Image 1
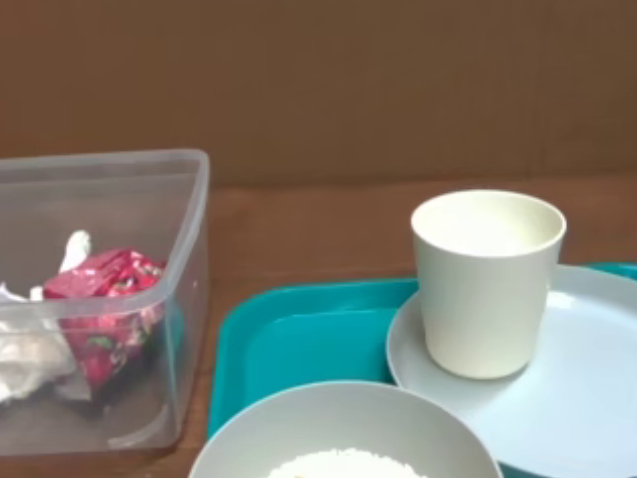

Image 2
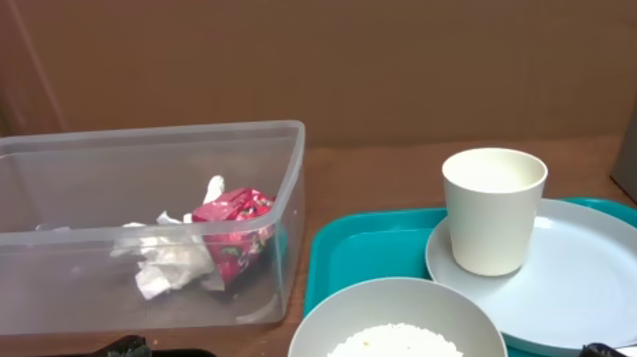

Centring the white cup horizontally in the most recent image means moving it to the left.
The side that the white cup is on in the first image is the right.
